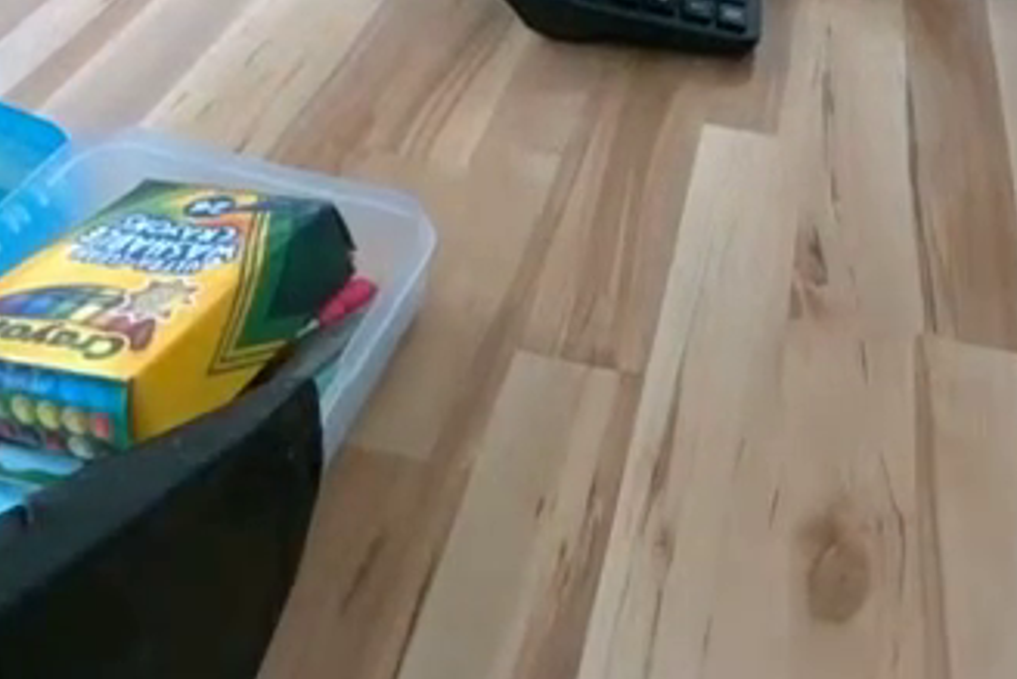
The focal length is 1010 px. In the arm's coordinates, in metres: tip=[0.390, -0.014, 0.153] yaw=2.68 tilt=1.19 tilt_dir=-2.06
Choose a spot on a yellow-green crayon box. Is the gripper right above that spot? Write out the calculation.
Yellow-green crayon box: at (134, 314)
Going straight down, the gripper lands: below the picture
Gap right in the picture ≈ -0.132 m
Gap up in the picture ≈ 0.119 m
Picture right, in the arm's axes = (cos(yaw), sin(yaw)) = (cos(2.68), sin(2.68)) = (-0.895, 0.445)
Picture up, in the arm's axes = (-sin(yaw), cos(yaw)) = (-0.445, -0.895)
Move = gap right × picture right + gap up × picture up = -0.132 × (-0.895, 0.445) + 0.119 × (-0.445, -0.895) = (0.065, -0.165) m
New position = tip + move = (0.390, -0.014) + (0.065, -0.165) = (0.455, -0.179) m
Length of the move = √(0.065² + (-0.165)²) = 0.177 m
Lined up (within 0.02 m)? 0.177 ≥ 0.02, so no
